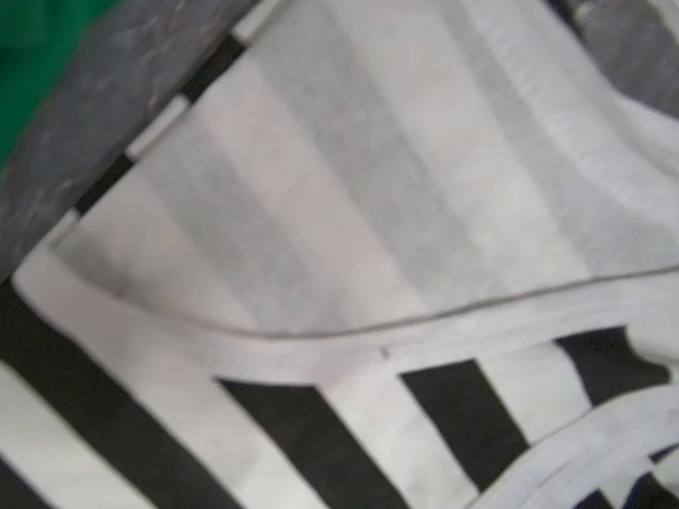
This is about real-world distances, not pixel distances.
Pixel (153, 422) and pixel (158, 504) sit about 2.5 cm from each other.
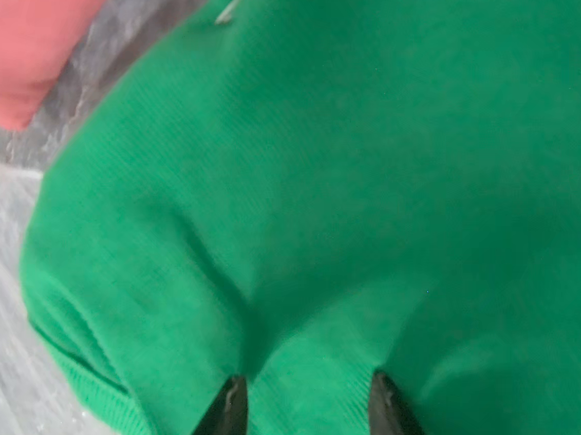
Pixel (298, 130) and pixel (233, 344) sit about 6.2 cm from each other.
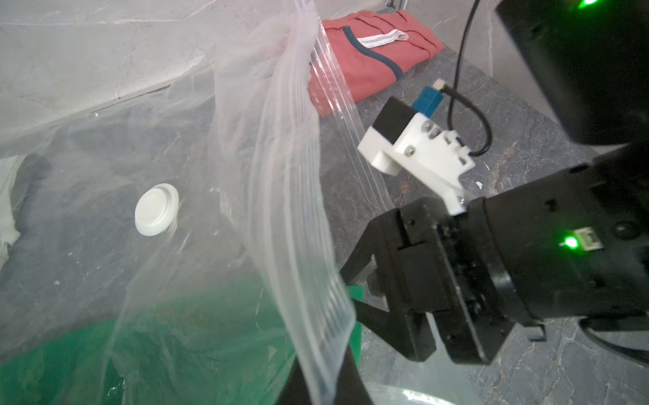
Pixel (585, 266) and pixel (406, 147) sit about 9.3 cm from each other.
